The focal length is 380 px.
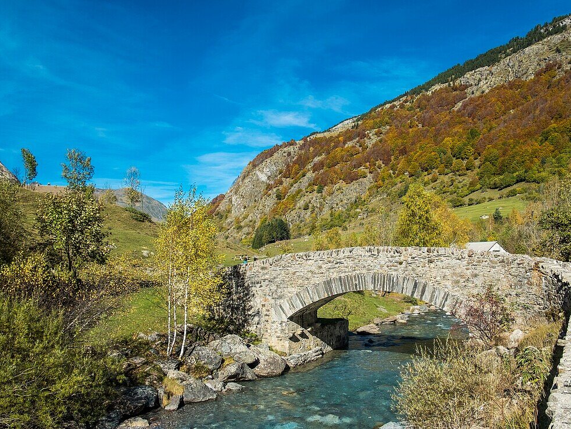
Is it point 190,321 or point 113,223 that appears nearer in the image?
point 190,321

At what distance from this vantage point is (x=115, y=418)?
1287 centimetres

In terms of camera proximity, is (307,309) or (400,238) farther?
(400,238)

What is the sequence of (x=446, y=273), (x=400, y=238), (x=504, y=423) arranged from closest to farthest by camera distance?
(x=504, y=423) → (x=446, y=273) → (x=400, y=238)

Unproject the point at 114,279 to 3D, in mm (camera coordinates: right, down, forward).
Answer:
(-8058, 3061, 17867)

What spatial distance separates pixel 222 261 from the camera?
21.6 meters

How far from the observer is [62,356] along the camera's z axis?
11498mm

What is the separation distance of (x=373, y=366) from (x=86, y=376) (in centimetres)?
1414

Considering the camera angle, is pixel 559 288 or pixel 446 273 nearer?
pixel 559 288

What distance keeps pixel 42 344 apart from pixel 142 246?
28.8 meters

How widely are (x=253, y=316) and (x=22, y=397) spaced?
511 inches

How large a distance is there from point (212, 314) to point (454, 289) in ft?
48.7

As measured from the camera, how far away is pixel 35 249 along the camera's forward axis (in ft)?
62.4

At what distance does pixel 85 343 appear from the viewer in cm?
1390

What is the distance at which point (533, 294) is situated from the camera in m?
15.7

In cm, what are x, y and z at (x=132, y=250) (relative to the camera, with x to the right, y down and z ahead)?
(-1440, 344, 3583)

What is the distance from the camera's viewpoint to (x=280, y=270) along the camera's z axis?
831 inches

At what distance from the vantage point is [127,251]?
1361 inches

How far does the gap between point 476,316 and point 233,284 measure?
13499mm

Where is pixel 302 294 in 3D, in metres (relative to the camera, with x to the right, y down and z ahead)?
(0.92, 4.31, 20.20)

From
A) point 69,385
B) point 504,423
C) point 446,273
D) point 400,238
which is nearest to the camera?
point 504,423

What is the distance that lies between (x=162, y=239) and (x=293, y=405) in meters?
9.59

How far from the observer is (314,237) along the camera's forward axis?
6779 centimetres
